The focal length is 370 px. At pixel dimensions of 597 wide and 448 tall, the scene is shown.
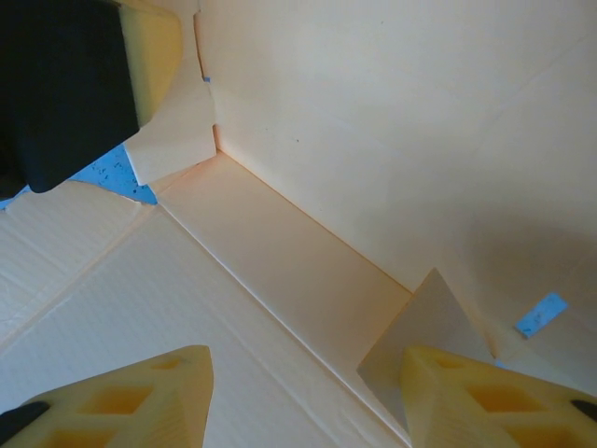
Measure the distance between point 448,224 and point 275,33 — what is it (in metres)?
0.075

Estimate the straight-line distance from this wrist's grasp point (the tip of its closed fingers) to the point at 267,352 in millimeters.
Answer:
41

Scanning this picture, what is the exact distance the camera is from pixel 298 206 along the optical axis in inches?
6.00

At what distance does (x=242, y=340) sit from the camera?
134 mm

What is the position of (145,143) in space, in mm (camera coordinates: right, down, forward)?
(-59, -32, 139)

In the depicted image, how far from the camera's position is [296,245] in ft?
0.483

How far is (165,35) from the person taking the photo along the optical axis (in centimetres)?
11.2

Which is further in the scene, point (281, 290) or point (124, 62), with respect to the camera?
point (281, 290)

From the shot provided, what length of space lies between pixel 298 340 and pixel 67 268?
10.1 centimetres

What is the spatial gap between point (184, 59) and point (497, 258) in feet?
0.405

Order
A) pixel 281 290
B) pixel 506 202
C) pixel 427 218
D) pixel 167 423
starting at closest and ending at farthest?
1. pixel 167 423
2. pixel 506 202
3. pixel 427 218
4. pixel 281 290

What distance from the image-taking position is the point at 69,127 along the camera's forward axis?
0.327 ft

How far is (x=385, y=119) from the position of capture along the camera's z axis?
0.098 m

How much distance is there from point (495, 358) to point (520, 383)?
0.055m

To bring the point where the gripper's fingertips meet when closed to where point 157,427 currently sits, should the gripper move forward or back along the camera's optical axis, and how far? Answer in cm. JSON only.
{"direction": "back", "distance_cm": 3.1}

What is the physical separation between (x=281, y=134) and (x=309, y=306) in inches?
2.51

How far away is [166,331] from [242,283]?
3.4 centimetres

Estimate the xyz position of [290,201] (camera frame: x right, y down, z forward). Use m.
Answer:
(-0.004, -0.011, 0.155)

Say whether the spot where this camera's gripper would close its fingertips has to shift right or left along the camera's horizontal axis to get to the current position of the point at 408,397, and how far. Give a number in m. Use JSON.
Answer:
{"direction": "right", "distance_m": 0.025}

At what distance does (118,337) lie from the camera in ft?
0.460

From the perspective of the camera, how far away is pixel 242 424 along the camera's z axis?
12.1 cm

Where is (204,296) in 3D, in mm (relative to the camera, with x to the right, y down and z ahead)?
(-37, 27, 143)

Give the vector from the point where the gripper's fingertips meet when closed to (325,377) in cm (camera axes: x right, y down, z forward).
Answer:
(0.7, 1.7, 3.1)

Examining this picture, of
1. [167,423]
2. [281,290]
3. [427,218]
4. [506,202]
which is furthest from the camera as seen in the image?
[281,290]

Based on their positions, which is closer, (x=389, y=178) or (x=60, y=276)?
(x=389, y=178)

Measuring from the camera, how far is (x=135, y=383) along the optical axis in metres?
0.071
